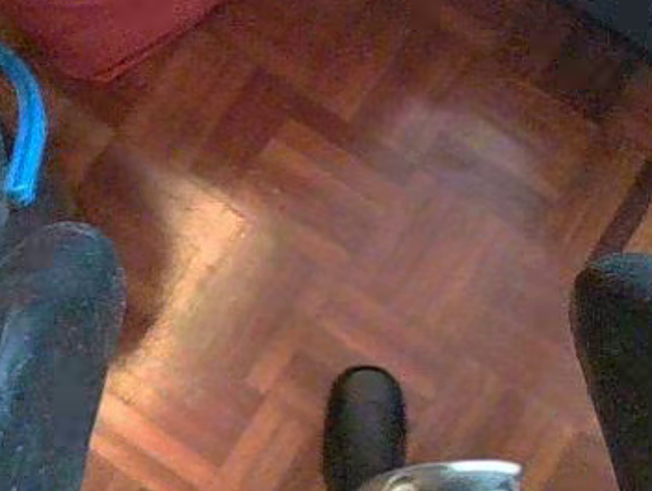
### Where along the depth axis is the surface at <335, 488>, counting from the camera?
605mm.

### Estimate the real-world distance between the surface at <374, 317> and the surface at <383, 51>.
247mm.

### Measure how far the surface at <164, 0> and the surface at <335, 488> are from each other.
424mm.

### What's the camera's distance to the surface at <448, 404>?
664mm.

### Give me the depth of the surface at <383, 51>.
699mm.

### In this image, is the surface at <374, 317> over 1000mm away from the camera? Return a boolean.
False

